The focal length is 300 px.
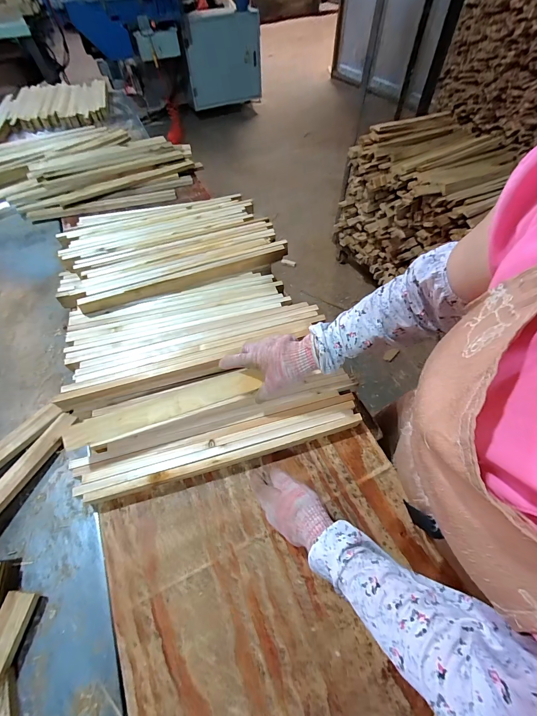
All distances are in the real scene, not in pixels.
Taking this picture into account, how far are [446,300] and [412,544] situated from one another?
0.39 m

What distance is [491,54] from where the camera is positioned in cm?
160.1

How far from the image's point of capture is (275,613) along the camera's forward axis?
42.0 centimetres

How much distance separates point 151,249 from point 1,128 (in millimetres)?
1320

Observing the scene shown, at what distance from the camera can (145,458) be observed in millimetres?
511

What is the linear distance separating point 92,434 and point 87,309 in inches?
13.29

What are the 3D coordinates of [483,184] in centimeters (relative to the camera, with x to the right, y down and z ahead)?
(80.9, -64.7, 112.4)

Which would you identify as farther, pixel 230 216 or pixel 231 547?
pixel 230 216

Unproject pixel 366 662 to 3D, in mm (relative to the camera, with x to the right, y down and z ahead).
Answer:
(133, 413, 391)

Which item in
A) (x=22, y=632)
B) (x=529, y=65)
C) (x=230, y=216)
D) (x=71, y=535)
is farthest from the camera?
(x=529, y=65)

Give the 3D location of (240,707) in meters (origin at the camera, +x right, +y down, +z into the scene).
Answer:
(-0.035, 0.445, 0.369)

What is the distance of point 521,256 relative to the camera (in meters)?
0.21

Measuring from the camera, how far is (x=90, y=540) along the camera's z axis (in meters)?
0.49

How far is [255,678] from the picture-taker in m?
0.39

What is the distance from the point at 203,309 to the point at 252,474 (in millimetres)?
387

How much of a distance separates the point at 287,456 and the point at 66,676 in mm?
419

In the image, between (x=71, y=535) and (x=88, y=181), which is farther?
(x=88, y=181)

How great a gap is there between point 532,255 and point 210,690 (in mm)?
591

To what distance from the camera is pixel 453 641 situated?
0.26 meters

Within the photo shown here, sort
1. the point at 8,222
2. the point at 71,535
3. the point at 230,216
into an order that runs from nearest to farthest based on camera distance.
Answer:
the point at 71,535 < the point at 230,216 < the point at 8,222

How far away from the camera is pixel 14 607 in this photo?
1.348 feet

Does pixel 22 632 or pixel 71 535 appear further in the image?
pixel 71 535

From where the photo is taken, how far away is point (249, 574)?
447 mm
